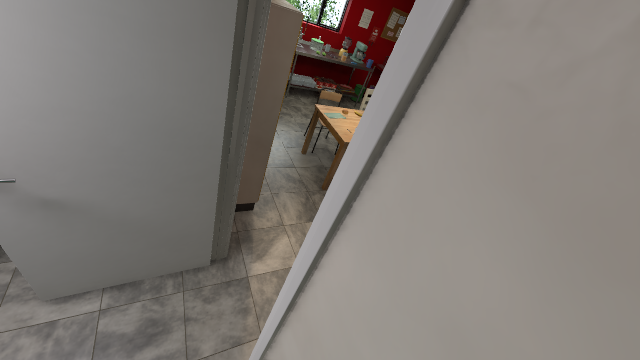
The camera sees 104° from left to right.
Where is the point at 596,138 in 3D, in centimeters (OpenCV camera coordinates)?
(17.2, -2.6, 15.7)

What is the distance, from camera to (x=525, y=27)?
18.6 cm

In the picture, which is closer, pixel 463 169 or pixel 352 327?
pixel 463 169

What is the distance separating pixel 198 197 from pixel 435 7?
59.50 inches

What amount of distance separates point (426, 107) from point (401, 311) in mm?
235

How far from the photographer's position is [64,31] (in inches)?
31.13

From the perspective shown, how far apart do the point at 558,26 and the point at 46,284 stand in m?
2.242

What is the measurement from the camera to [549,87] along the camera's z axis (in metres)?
0.175

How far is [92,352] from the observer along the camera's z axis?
1413 millimetres

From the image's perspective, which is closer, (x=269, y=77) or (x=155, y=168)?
(x=155, y=168)

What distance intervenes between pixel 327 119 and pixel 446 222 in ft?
9.351

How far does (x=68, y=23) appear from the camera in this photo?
783 millimetres

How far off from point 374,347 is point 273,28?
1.662 meters

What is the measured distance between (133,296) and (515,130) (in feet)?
7.185

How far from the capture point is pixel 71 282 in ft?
4.922

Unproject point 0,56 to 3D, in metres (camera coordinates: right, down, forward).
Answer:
(-0.976, -0.377, 0.769)

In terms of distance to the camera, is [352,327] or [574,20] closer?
[574,20]

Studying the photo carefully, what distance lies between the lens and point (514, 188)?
7.69 inches

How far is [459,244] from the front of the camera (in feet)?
0.770

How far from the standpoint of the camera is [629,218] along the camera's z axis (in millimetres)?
146

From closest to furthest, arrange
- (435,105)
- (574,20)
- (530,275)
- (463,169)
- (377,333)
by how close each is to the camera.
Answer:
(574,20) < (530,275) < (463,169) < (435,105) < (377,333)

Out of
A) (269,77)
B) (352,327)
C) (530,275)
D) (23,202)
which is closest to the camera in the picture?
(530,275)

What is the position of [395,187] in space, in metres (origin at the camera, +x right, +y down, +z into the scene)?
(0.090, 0.009, 0.300)
